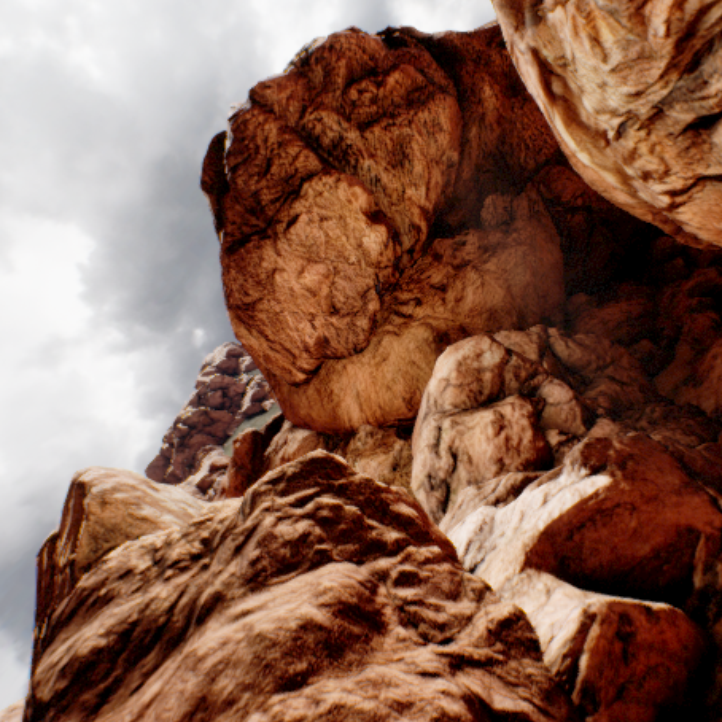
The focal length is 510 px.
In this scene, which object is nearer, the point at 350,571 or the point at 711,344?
the point at 350,571

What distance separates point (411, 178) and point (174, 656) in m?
24.9

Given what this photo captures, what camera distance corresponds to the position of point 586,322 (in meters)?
35.6

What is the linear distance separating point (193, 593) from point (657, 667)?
37.9ft

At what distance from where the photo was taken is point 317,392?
117 feet

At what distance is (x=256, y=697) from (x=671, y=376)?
28.2 metres

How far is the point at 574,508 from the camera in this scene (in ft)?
43.0

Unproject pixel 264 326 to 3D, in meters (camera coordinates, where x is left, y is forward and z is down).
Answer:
(5.93, 33.14, -2.30)

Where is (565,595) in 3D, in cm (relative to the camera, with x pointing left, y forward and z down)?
(-483, 1181, 546)

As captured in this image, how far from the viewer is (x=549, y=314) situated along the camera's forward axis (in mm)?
37144

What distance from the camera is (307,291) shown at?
31.1 meters

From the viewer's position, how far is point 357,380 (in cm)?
3438

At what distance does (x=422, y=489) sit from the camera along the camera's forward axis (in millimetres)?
24653

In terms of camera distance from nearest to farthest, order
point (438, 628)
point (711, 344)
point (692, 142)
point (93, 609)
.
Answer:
point (692, 142), point (438, 628), point (93, 609), point (711, 344)

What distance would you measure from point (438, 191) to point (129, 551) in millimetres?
24374

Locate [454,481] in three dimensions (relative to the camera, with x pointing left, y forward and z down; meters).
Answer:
(-4.61, 24.78, 5.75)

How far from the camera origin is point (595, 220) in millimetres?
34155

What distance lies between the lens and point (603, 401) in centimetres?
2735

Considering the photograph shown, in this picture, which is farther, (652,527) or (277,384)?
(277,384)

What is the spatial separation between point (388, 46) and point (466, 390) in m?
21.5

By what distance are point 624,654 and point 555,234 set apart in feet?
101

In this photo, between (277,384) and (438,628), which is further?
(277,384)

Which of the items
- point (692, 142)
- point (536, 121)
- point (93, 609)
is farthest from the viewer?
point (536, 121)
